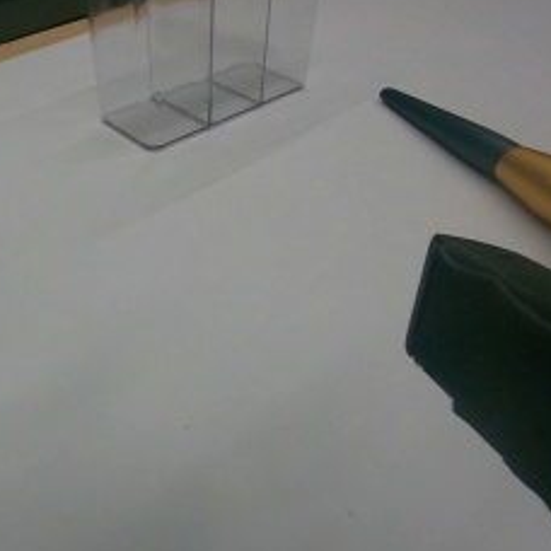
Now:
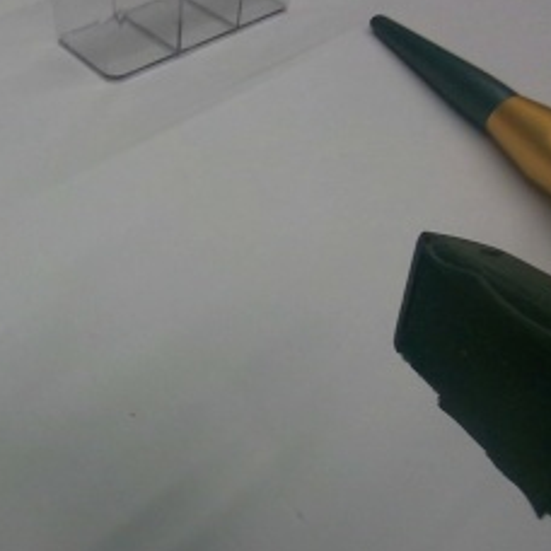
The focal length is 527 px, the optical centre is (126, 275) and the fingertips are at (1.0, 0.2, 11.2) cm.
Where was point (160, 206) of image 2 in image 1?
[199, 252]
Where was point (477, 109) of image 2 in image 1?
[484, 161]
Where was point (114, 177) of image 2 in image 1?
[157, 229]
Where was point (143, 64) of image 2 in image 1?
[179, 135]
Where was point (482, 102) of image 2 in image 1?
[488, 154]
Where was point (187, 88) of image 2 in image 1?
[218, 154]
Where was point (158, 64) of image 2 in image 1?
[191, 135]
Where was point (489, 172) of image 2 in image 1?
[502, 212]
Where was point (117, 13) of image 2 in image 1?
[154, 95]
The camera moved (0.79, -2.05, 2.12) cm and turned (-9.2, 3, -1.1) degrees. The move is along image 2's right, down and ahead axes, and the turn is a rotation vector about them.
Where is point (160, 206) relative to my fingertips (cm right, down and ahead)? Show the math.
Same point in image 1: (199, 252)
Lens distortion: small
Without the rotation = (199, 252) rotated by (9.2, -3, 1.1) degrees = (173, 167)
Disparity in y = 167 - 206 = -39 px
Pixels from centre = 167 - 275 = -108 px
Depth = (focal length · move down - pixels from centre · move ahead) / disparity = (527 · (-2.05) - (-108) · 2.12) / (-39) = (-1080.35 - (-228.96)) / (-39) = -851.39 / (-39) = 21.8 cm
Right of the camera = (x - centre x) · depth / focal length = (160 - 126) · 21.8 / 527 = 1.4 cm
Down from the camera = (y - centre y) · depth / focal length = (206 - 275) · 21.8 / 527 = -2.9 cm
Offset = (right, down, depth) - fingertips = (1.4, -2.9, 21.8) - (1.0, 0.2, 11.2) = (0.4, -3.1, 10.6) cm
If I closed now, would that point be between the fingertips? no
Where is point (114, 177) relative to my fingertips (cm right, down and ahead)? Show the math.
Same point in image 1: (157, 229)
Lens distortion: small
Without the rotation = (157, 229) rotated by (9.2, -3, 1.1) degrees = (132, 142)
Disparity in y = 142 - 177 = -35 px
Pixels from centre = 142 - 275 = -133 px
Depth = (focal length · move down - pixels from centre · move ahead) / disparity = (527 · (-2.05) - (-133) · 2.12) / (-35) = (-1080.35 - (-281.96)) / (-35) = -798.39 / (-35) = 22.8 cm
Right of the camera = (x - centre x) · depth / focal length = (114 - 126) · 22.8 / 527 = -0.5 cm
Down from the camera = (y - centre y) · depth / focal length = (177 - 275) · 22.8 / 527 = -4.2 cm
Offset = (right, down, depth) - fingertips = (-0.5, -4.2, 22.8) - (1.0, 0.2, 11.2) = (-1.5, -4.4, 11.6) cm
If I closed now, would that point be between the fingertips? no
